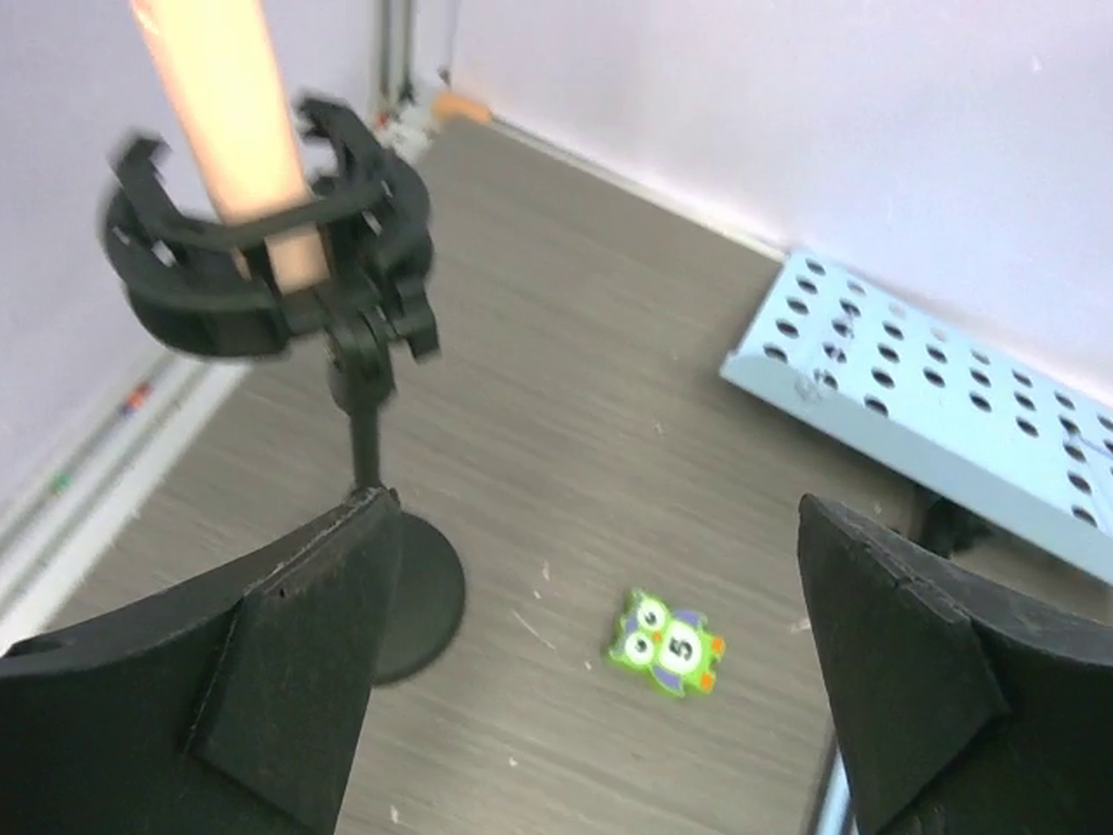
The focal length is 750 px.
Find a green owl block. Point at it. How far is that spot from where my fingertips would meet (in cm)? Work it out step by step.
Where the fingertips would meet: at (597, 512), depth ≈ 14.9 cm
Green owl block: at (663, 647), depth ≈ 47.5 cm
Forward = object depth - fingertip depth = 47.5 - 14.9 = 32.6 cm
Right of the fingertips ≈ 3.6 cm
Down from the fingertips ≈ 12.5 cm
Distance = √(forward² + right² + down²) = √(32.6² + 3.6² + 12.5²) = 35.1 cm
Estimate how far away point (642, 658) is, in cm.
46.8
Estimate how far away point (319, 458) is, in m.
0.50
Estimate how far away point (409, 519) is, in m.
0.48
